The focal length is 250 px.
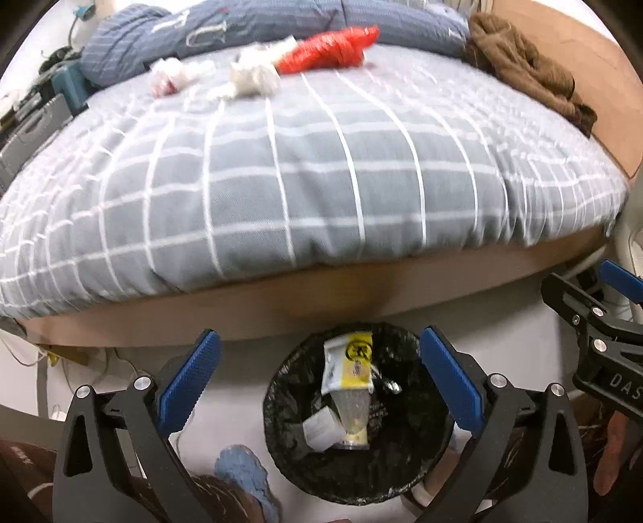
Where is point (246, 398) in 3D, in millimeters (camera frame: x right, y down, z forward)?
(-176, 322, 515)

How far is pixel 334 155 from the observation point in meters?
0.152

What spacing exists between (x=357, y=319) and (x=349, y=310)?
0.044m

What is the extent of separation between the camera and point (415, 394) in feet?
1.201

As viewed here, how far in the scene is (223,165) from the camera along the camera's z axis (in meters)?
0.147

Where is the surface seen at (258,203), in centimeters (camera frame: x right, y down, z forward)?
(-3.7, -3.7, 14.5)

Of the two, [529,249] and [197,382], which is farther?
[529,249]

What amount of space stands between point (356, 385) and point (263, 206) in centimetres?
34.0

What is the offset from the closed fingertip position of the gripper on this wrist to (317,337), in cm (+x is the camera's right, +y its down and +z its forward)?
(-0.3, 7.0, 21.5)

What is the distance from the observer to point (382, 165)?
0.153 m

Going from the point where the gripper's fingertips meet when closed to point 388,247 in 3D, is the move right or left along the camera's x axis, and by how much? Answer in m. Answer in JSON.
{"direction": "right", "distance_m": 0.049}

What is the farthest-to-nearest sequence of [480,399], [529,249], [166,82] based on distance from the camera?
[529,249] → [166,82] → [480,399]

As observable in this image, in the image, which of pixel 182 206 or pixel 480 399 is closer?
pixel 480 399

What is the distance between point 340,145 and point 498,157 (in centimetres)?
15.8

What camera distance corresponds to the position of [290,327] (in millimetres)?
329

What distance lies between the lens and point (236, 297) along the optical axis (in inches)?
8.99

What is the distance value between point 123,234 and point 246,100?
0.181 m

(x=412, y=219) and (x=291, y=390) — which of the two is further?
(x=291, y=390)

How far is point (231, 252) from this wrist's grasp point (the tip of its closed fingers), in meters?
0.070

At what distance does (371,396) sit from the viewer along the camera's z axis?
432 mm

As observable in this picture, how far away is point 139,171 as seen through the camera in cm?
14.1

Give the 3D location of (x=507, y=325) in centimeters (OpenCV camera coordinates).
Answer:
(58.7, 18.9, 59.2)

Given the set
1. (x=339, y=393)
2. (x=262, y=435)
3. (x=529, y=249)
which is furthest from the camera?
(x=262, y=435)

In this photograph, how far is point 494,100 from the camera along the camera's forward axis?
0.306 metres

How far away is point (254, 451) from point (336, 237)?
566mm

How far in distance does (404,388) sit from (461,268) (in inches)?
9.67

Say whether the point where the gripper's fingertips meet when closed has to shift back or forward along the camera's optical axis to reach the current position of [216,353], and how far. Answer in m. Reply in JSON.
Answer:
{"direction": "back", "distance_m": 0.024}
